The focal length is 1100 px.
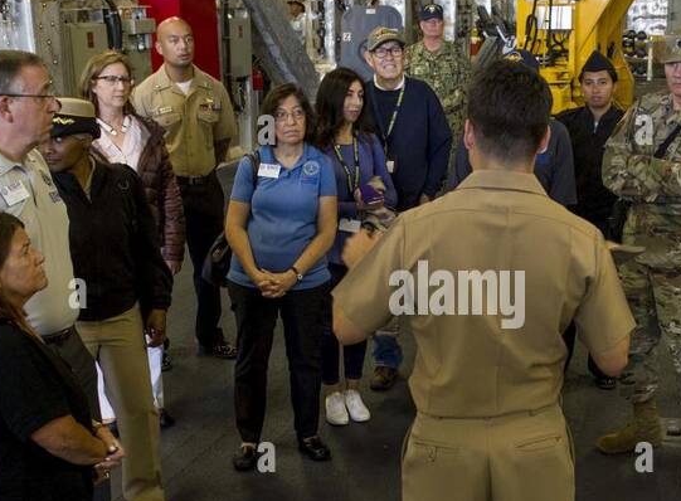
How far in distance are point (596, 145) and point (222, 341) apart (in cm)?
236

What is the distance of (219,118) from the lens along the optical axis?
19.6 ft

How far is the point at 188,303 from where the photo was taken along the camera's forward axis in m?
7.39

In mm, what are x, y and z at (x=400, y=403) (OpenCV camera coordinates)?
(301, 761, 5436)

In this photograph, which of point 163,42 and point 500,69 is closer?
point 500,69

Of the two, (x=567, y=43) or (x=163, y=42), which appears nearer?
(x=163, y=42)

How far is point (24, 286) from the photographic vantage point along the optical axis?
2.58 metres

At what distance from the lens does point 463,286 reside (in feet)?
7.60

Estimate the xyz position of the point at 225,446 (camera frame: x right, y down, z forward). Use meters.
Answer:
(-0.52, 0.89, 5.02)

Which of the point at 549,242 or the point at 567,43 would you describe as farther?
the point at 567,43

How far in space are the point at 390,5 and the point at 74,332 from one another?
1252 centimetres

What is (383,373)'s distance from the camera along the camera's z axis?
5720 mm

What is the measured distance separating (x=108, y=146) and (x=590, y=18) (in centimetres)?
549

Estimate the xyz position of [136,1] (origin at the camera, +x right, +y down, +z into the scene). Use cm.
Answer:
(-252, -309, 1458)

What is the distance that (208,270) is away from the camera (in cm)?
521

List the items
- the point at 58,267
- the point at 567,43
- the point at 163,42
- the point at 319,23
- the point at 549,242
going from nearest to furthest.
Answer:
1. the point at 549,242
2. the point at 58,267
3. the point at 163,42
4. the point at 567,43
5. the point at 319,23

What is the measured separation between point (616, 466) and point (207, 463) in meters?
1.79

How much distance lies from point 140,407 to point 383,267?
6.63 feet

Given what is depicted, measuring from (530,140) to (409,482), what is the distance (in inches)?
32.4

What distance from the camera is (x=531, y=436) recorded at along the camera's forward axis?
95.4 inches

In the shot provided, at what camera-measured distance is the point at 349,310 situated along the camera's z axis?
95.9 inches

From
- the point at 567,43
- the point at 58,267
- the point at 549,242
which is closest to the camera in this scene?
the point at 549,242

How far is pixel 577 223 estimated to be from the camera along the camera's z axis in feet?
7.85
